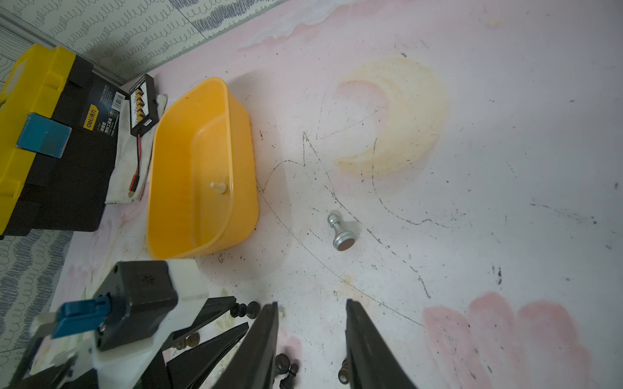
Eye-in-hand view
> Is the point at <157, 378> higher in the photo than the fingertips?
No.
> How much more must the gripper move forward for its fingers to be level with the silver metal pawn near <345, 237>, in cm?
12.0 centimetres along the approach axis.
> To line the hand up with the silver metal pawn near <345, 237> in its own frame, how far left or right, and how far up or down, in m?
It's 0.037 metres right and 0.054 metres down in the gripper's frame.
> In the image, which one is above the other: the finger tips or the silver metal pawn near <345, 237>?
The silver metal pawn near <345, 237> appears above the finger tips in the image.
